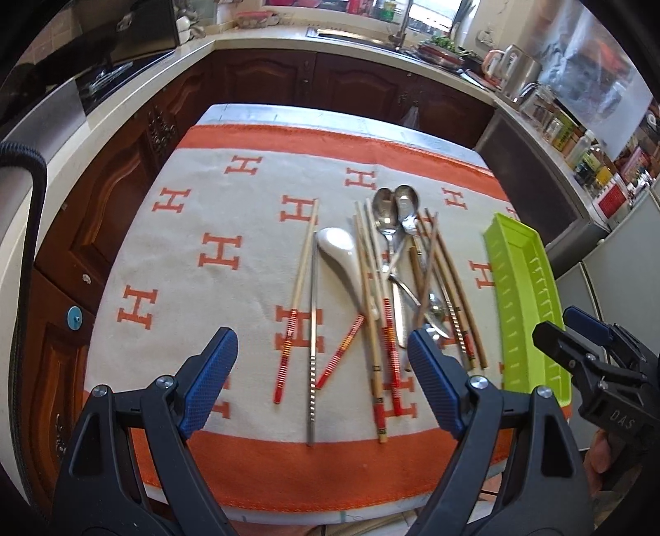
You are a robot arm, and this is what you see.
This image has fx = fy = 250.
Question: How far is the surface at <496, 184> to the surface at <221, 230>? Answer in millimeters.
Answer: About 573mm apart.

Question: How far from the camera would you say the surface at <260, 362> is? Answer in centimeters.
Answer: I'd say 21.2cm.

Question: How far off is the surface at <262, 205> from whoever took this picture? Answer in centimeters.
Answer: I'd estimate 30.9cm.

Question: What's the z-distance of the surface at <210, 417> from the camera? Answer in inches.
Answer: Around 6.9in.

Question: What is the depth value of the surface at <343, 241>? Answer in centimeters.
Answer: Somewhere near 27.6cm.

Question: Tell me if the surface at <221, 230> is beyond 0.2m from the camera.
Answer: Yes

